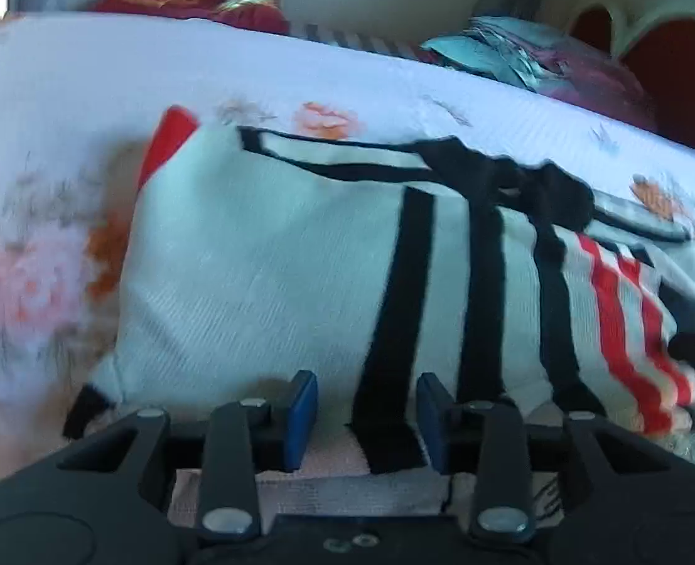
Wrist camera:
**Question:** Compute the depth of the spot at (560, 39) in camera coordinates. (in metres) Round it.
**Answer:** 1.05 metres

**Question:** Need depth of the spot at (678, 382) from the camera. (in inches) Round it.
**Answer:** 7 inches

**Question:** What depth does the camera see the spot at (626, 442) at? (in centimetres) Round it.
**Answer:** 8 centimetres

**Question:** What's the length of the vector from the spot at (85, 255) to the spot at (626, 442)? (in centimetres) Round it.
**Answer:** 21 centimetres

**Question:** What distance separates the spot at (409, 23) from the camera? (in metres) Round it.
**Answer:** 1.66 metres

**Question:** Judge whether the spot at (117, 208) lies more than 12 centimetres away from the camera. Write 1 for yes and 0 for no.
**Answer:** 1

